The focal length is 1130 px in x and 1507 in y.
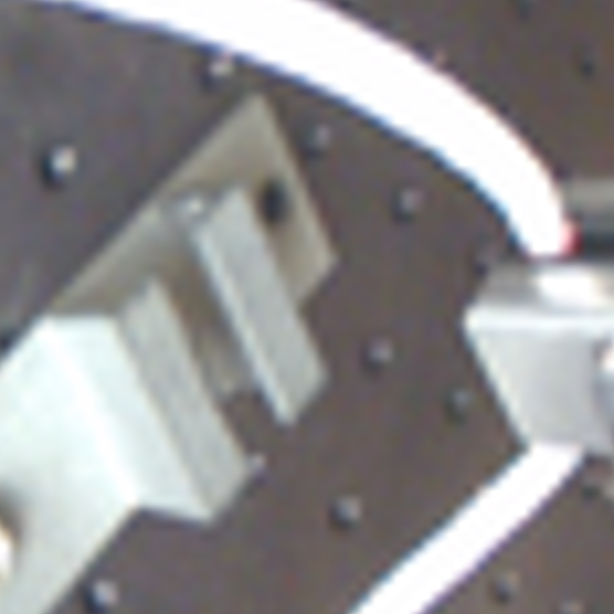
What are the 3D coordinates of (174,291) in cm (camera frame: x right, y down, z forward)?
(-2.2, -0.2, 18.7)

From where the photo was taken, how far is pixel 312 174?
0.705ft

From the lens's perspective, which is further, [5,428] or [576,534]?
[576,534]

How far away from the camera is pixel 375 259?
8.83 inches

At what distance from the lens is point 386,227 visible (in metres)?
0.23

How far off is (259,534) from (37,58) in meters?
0.08

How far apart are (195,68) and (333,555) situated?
7.5 cm

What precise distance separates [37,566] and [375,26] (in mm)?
106

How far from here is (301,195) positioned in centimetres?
21.0

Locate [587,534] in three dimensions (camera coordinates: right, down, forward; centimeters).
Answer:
(6.8, 4.1, 26.6)

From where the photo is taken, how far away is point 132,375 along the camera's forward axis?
0.16 meters

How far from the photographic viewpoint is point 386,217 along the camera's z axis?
0.23 meters

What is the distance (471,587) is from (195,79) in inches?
4.08

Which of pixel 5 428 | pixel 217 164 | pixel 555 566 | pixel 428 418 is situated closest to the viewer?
pixel 5 428

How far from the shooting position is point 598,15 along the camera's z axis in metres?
0.27

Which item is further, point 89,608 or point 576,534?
point 576,534

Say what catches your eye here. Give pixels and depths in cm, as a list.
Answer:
- clip (121, 396): 16.9 cm

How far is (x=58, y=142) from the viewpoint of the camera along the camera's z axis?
0.18m
